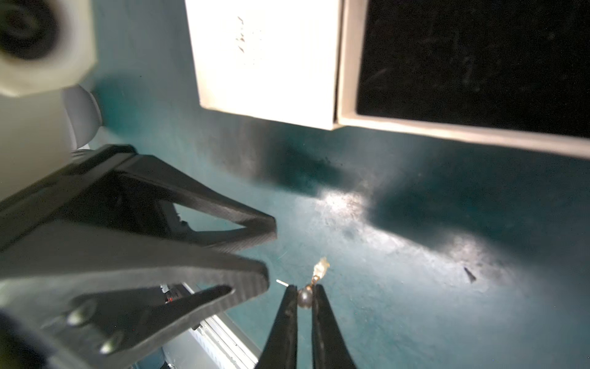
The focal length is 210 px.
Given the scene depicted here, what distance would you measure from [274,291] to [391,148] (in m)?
0.154

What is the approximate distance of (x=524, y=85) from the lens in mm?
57

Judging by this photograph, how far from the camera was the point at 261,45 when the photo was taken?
3.12 inches

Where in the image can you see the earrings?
(320, 266)

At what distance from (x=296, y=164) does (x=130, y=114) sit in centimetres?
26.9

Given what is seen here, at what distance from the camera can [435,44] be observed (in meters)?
0.065

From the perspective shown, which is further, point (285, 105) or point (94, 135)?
point (94, 135)

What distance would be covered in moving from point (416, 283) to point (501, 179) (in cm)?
6.2

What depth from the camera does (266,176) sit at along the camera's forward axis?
15.3cm

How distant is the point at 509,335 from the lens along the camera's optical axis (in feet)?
0.302

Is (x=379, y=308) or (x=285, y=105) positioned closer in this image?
(x=285, y=105)

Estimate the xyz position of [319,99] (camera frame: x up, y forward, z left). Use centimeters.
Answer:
(2.6, 7.2, -0.8)

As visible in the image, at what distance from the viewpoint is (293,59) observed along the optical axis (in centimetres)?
7.3

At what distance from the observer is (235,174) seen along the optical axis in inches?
6.87

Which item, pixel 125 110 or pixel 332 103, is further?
pixel 125 110

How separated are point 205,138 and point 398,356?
0.685 feet

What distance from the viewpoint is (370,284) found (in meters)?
0.127

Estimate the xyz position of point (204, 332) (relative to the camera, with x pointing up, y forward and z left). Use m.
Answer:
(-0.224, 0.329, 0.149)
